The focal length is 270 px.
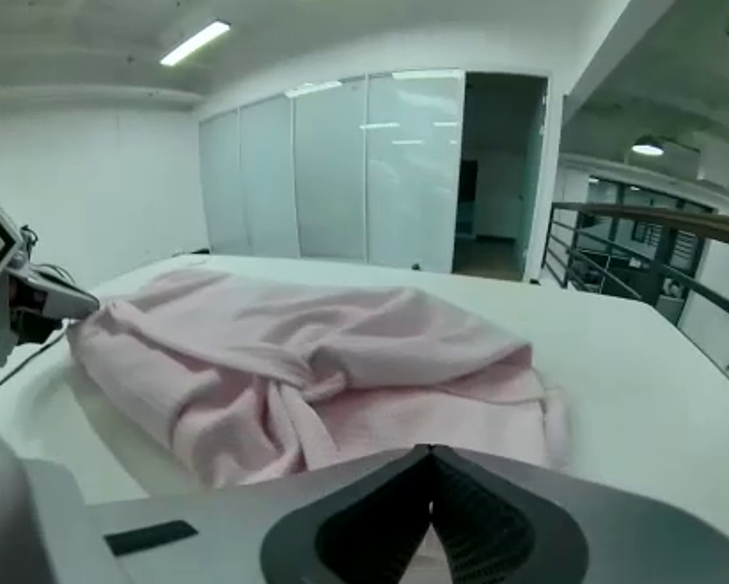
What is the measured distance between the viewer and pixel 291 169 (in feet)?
10.051

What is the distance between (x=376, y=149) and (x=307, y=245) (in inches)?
54.05

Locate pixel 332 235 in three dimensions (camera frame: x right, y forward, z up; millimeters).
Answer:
(-395, 3329, 686)

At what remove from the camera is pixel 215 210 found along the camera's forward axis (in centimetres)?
319.7

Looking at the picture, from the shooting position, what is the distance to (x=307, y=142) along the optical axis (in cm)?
296.3

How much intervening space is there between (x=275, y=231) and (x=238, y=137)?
1174mm

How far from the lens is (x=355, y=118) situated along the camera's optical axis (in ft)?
9.324

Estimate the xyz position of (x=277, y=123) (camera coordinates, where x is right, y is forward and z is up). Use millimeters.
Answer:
(-1039, 2881, 1886)

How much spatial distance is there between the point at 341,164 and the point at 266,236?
1226 mm

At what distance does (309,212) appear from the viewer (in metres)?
3.232

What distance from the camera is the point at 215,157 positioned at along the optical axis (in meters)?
2.982

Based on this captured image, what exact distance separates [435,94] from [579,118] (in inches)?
71.63

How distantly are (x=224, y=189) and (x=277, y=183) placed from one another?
25.71 inches

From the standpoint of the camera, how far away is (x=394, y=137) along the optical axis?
2647 mm

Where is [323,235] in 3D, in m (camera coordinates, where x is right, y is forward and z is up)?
(-0.502, 3.333, 0.686)

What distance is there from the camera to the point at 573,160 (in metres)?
2.478

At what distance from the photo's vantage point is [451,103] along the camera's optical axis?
2.281 m

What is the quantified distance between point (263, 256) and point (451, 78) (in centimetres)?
285.2
